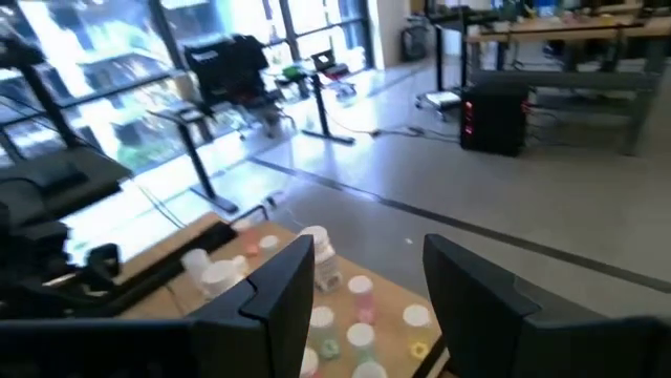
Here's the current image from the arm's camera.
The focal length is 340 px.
What depth would a depth sensor at the camera report for the spot at column 571, row 68?
[1] 2ft
[2] 9ft
[3] 4ft
[4] 1ft
[2] 9ft

Give an estimate of the distance between the spot at column 636, row 173 and the spot at column 29, row 72.
[1] 10ft
[2] 6ft
[3] 3ft
[4] 2ft
[1] 10ft

What is the depth separation between the spot at column 462, row 330 and the spot at column 464, row 188, the farther of the two?
[1] 2ft
[2] 16ft
[3] 4ft
[4] 8ft
[4] 8ft

What is the depth value of the spot at column 29, row 72?
[1] 4ft
[2] 6ft
[3] 1ft
[4] 2ft
[1] 4ft

Which is closer to the camera if you compare the spot at column 636, row 173 and the spot at column 132, row 259?
[1] the spot at column 132, row 259
[2] the spot at column 636, row 173
[1] the spot at column 132, row 259

